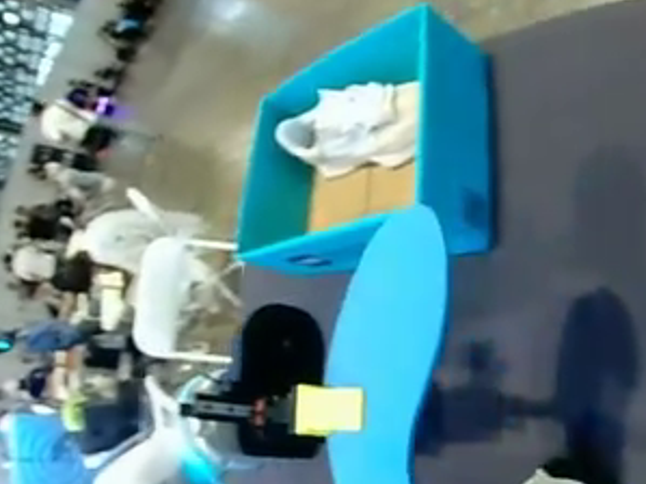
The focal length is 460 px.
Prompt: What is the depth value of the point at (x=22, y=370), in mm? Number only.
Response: 4695

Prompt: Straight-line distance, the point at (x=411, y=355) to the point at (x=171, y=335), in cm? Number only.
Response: 155.4

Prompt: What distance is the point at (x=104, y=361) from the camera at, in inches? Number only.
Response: 139.1

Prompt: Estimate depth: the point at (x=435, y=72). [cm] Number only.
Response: 49.9

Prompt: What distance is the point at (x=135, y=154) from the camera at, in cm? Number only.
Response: 517.7

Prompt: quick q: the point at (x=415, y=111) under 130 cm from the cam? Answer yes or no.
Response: yes

